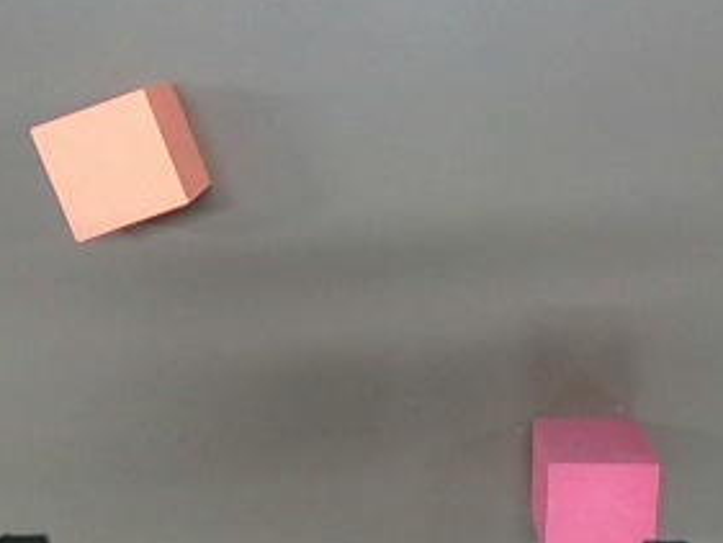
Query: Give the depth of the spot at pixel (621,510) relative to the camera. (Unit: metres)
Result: 0.52m.
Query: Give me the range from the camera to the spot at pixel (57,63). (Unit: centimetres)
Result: 53cm.
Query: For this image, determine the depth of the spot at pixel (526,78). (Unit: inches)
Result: 21in.
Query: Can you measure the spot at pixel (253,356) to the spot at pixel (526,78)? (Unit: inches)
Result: 9in.
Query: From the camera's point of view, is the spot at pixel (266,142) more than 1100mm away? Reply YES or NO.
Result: NO.
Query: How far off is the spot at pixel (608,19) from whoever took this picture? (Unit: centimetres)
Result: 52cm.
